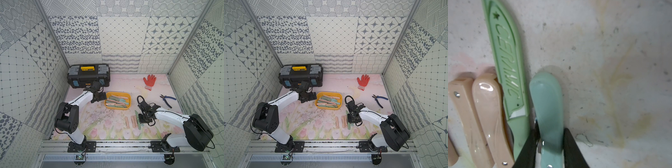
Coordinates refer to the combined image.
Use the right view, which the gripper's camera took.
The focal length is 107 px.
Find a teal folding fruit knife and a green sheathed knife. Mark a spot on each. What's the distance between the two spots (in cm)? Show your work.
Teal folding fruit knife: pixel (547, 99), depth: about 7.5 cm
Green sheathed knife: pixel (506, 55), depth: about 7.2 cm
Difference in the image plane: about 3.9 cm
Depth difference = 7.5 - 7.2 = 0.3 cm
Straight-line distance = sqrt(difference in the image plane^2 + depth difference^2) = sqrt(3.9^2 + 0.3^2) = 3.9 cm
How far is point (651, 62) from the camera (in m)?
0.068
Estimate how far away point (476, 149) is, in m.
0.105
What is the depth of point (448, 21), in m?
0.075
